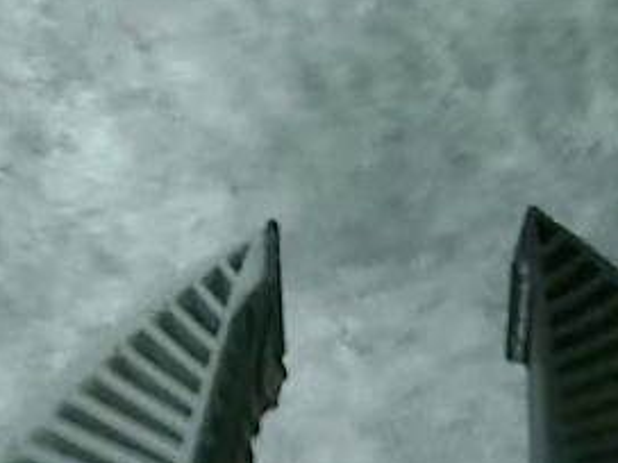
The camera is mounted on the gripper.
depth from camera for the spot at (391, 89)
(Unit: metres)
Roughly 0.133 metres from the viewpoint.
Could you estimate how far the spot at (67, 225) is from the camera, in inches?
I'd say 5.5 inches.
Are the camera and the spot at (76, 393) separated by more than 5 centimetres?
Yes.
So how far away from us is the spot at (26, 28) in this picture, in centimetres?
I'd estimate 13.1 centimetres.
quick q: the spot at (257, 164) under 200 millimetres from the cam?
Yes.
